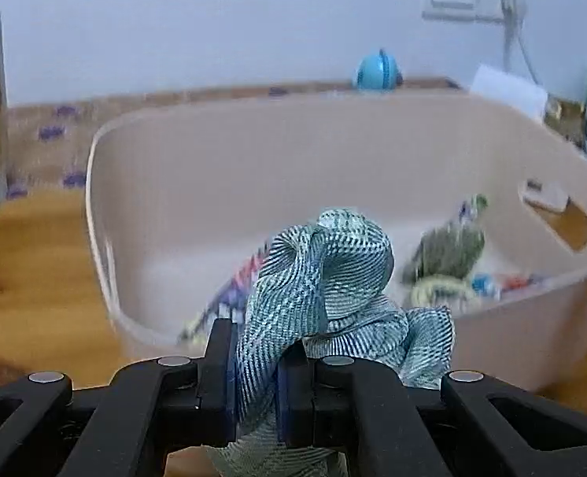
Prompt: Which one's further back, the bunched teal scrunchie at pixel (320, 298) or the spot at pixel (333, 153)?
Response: spot at pixel (333, 153)

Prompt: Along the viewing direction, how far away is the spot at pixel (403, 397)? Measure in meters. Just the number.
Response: 0.092

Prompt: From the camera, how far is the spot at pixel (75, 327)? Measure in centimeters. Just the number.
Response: 36.2

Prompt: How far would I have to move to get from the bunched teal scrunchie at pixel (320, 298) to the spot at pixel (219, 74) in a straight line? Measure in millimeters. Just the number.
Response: 601

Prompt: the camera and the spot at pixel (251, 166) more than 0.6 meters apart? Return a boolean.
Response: False

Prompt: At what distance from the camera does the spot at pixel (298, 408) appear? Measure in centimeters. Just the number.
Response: 10.3

